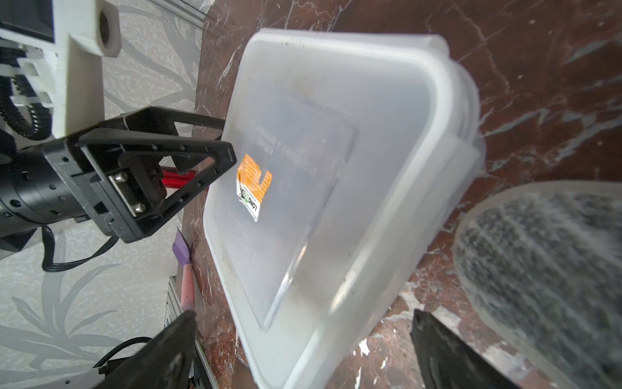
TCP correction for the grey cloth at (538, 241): right by 0.098 m, up by 0.031 m
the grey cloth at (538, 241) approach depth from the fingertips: 0.012 m
